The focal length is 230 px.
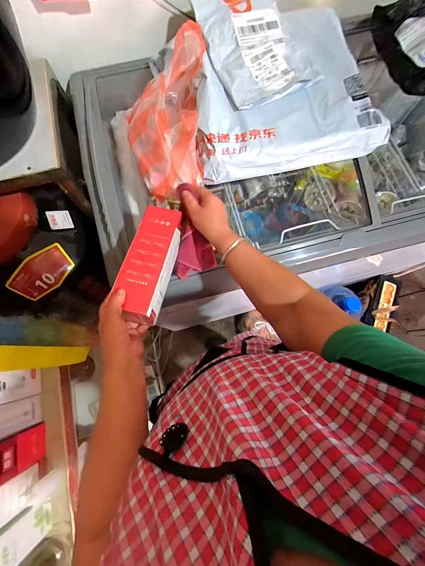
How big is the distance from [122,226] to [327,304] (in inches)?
16.68

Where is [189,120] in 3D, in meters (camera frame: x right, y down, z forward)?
(-0.044, -0.306, 0.441)

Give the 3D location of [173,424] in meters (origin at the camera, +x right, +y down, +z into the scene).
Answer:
(-0.041, 0.146, 0.242)

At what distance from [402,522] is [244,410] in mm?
113

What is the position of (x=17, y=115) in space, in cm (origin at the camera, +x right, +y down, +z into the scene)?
(-35.1, -30.2, 42.1)

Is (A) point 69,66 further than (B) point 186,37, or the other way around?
(A) point 69,66

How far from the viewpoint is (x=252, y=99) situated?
47.1cm

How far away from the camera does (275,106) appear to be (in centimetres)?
47.6

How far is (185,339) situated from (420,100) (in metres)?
1.333

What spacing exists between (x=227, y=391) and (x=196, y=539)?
0.330ft

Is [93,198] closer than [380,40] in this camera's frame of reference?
Yes

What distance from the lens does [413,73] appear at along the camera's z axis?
20.66 inches

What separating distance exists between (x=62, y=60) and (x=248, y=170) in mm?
531

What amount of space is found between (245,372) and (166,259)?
24.0 cm

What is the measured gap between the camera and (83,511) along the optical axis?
259 mm

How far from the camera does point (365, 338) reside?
23.1 cm

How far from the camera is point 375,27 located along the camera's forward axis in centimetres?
56.3

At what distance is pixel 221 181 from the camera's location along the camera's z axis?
0.507 meters

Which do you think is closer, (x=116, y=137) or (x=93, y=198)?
(x=93, y=198)

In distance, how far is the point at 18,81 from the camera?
396 mm

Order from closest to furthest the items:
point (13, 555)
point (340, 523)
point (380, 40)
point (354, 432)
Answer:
point (340, 523)
point (354, 432)
point (13, 555)
point (380, 40)

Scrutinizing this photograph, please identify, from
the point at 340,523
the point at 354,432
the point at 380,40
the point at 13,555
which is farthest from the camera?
the point at 380,40

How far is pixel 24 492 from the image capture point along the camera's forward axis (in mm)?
484
